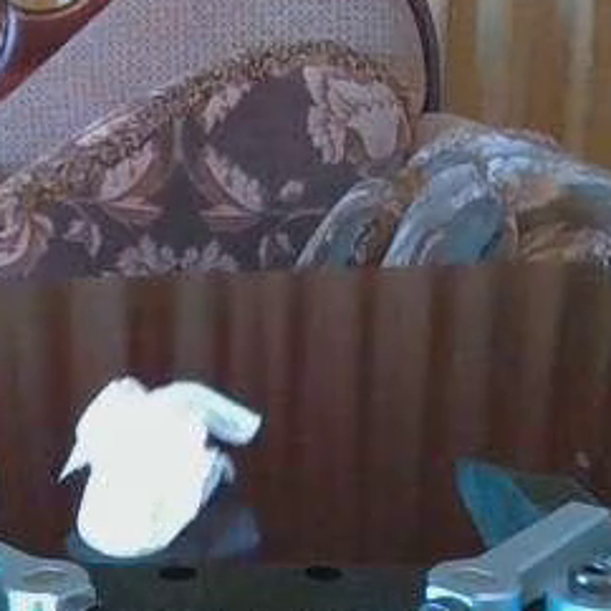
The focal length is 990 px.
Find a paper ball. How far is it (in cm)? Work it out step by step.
Pixel: (145, 458)
Edges: (76, 428), (209, 501)
Apparent size = sqrt((209 - 76)^2 + (501 - 428)^2) = 152 px
Real size ≈ 5.7 cm
Depth = focal length * real size / apparent size = 990 * 5.7 / 152 = 37.1 cm
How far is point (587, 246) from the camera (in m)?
1.01
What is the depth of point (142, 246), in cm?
150.9
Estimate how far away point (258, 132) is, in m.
1.51
